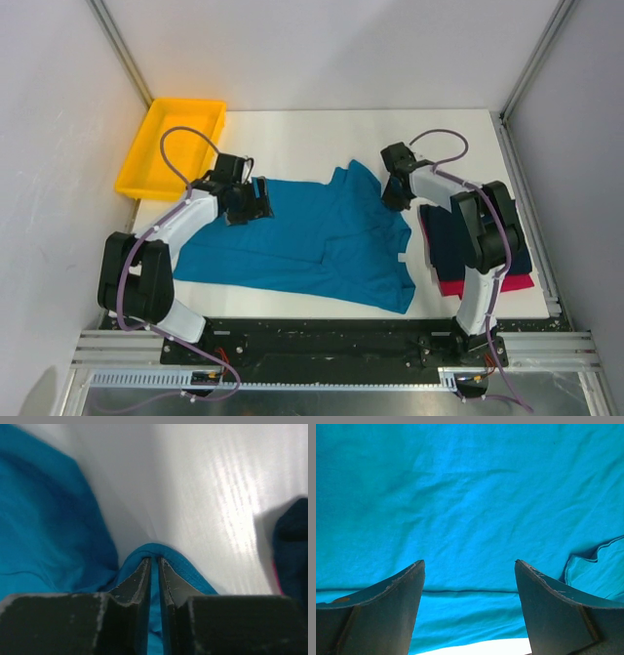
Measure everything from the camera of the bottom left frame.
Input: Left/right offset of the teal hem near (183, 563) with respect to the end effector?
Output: right by 2.4 cm
